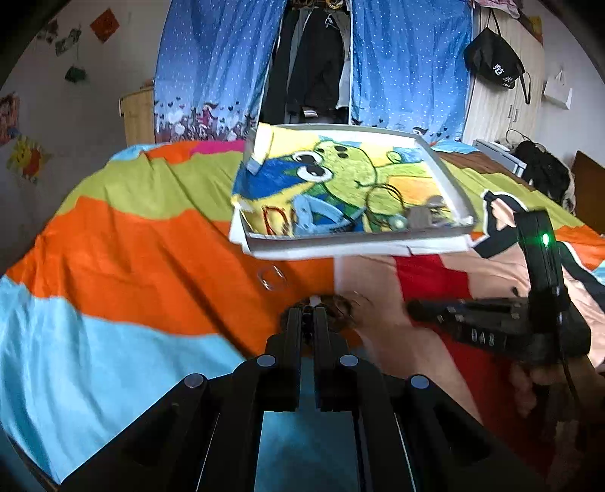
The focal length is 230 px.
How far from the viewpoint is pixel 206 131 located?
3.199ft

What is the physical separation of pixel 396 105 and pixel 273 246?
1082mm

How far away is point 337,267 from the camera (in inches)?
10.91

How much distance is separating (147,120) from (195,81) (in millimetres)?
476

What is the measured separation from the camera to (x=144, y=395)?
11.5 cm

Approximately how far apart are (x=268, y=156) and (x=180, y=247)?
21.3 centimetres

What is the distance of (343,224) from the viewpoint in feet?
0.886

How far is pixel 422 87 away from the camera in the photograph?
80.6cm

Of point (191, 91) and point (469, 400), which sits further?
point (191, 91)

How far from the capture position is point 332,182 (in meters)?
0.343

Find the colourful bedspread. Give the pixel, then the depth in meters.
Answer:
(132,257), 0.229 meters

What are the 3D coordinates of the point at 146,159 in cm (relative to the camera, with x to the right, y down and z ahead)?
(-34.6, -20.9, 39.2)

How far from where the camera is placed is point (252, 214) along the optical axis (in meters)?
0.277

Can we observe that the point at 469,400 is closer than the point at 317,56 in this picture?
Yes

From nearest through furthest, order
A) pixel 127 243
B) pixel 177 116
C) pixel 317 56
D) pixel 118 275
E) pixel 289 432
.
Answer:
pixel 289 432 → pixel 118 275 → pixel 127 243 → pixel 317 56 → pixel 177 116

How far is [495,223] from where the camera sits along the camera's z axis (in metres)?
0.356

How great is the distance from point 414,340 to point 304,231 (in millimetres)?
162

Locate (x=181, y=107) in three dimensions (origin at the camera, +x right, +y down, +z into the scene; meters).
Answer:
(-0.620, -0.750, 0.884)
